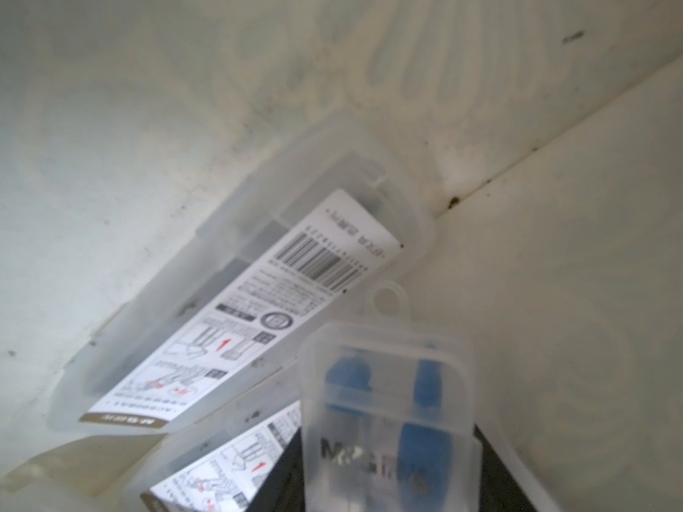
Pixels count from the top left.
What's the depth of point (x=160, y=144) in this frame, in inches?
That's 3.0 in.
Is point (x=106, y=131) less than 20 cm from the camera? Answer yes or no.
Yes.
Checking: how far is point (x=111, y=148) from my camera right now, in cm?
Close to 7.8 cm.
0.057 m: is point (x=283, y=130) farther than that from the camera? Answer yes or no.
Yes.
